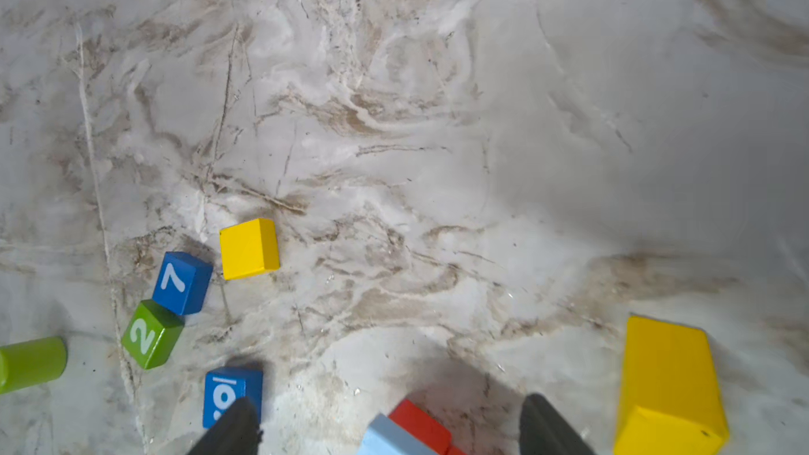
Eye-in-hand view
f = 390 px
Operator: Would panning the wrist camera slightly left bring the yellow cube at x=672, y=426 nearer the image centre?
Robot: No.
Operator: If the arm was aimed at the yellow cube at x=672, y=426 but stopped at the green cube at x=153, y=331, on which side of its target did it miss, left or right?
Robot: Left.
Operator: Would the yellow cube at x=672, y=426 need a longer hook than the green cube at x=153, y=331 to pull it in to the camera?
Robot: No.
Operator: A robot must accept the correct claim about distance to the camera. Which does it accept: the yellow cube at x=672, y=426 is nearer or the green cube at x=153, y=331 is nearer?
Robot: The yellow cube is nearer.
